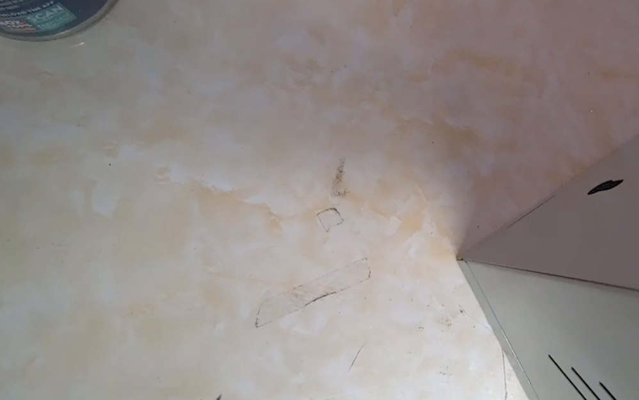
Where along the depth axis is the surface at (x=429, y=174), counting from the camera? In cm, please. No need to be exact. approx. 27 cm
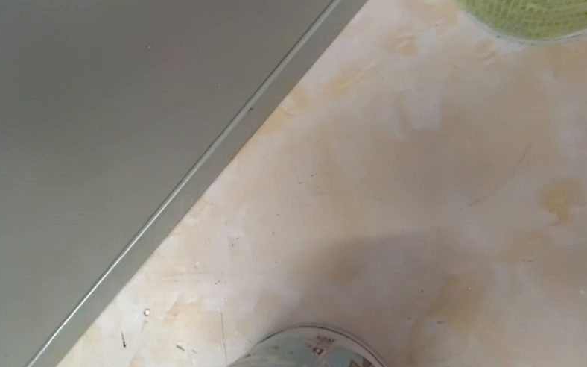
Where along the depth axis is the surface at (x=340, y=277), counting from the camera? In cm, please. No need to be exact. approx. 20 cm
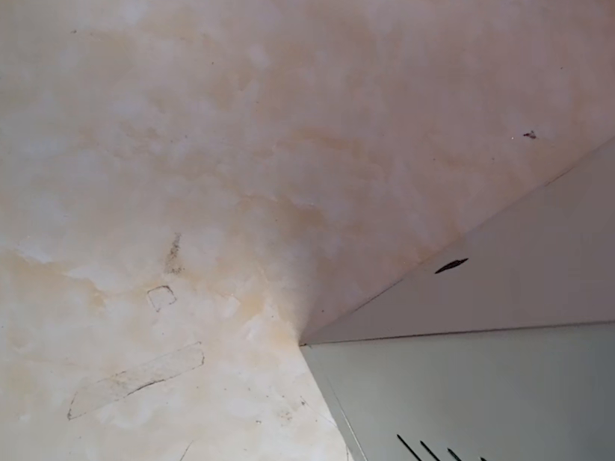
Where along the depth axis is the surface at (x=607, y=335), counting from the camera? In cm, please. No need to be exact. approx. 10 cm
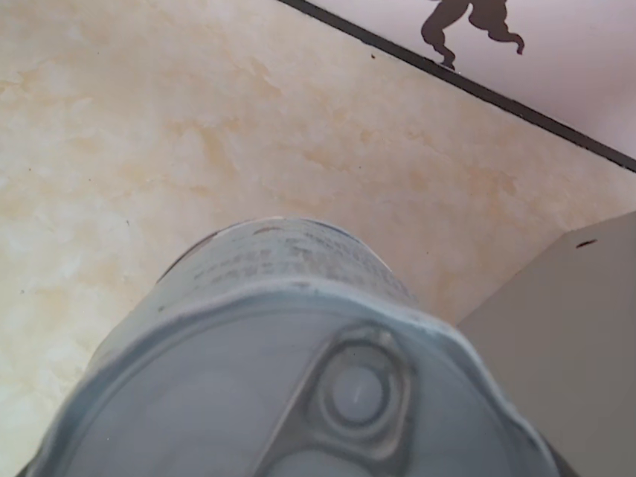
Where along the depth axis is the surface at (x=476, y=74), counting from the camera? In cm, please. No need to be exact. approx. 68 cm
